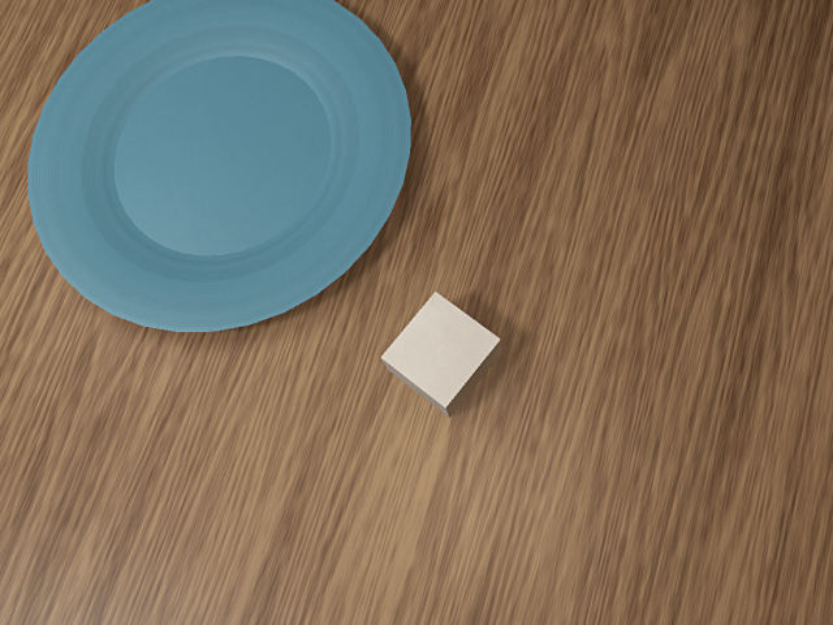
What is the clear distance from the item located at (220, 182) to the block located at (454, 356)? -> Approximately 0.055 m.
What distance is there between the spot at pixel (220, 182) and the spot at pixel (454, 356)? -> Approximately 0.201 m.
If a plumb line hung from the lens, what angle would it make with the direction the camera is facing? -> Approximately 19 deg.
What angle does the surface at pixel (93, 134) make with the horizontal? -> Approximately 16 deg.
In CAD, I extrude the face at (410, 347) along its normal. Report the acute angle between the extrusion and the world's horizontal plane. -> Approximately 90 deg.
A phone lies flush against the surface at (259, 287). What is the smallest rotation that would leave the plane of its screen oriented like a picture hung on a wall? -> Approximately 80 deg.
